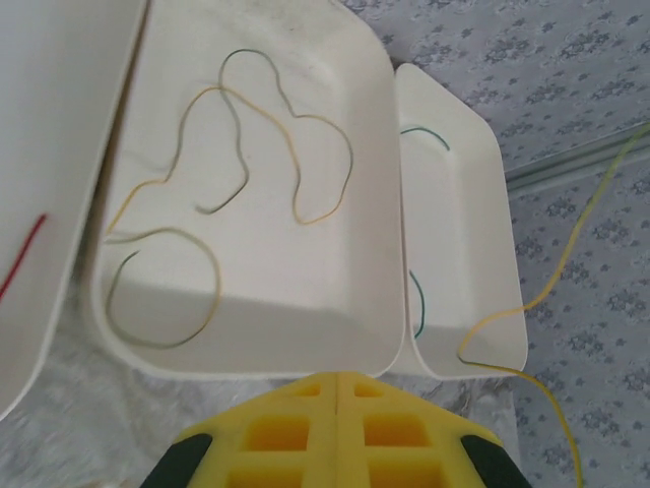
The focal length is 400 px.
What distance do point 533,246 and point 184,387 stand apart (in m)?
0.65

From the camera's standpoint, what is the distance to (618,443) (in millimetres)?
574

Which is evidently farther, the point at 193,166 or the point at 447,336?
the point at 447,336

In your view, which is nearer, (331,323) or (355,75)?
(331,323)

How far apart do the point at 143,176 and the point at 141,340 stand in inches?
4.78

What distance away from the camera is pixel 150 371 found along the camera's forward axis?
0.694 ft

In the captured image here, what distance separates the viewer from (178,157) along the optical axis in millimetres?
324

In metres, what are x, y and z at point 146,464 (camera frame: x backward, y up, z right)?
(-0.266, -0.148, -0.124)

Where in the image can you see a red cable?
(22,255)

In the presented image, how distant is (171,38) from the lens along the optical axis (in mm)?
343

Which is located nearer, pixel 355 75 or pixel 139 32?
pixel 139 32

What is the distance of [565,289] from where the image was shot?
2.192ft

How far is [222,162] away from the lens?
35.3 cm

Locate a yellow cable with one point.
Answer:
[567,254]

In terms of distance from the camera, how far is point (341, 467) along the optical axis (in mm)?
56

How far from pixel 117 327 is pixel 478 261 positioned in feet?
1.60

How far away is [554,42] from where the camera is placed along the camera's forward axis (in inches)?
17.80

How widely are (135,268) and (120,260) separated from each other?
0.039 feet

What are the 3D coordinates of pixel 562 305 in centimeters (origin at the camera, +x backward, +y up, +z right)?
(-66.7, -10.3, 39.2)
